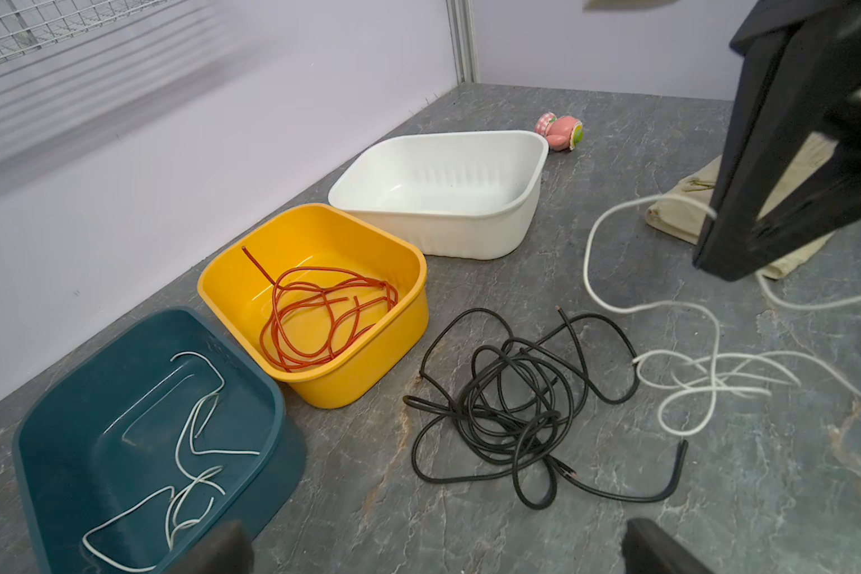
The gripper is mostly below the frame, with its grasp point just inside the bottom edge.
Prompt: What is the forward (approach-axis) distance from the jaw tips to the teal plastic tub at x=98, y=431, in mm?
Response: 227mm

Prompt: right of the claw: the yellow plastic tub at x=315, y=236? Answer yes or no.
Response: No

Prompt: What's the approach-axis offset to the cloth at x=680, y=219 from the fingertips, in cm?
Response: 32cm

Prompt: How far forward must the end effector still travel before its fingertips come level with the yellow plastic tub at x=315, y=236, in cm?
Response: 41cm

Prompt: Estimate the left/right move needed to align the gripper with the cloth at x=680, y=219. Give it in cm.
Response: Right: 25cm

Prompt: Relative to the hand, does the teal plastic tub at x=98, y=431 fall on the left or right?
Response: Left

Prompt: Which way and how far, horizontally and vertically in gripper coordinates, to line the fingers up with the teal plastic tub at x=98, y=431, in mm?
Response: Left: 315mm, then down: 158mm

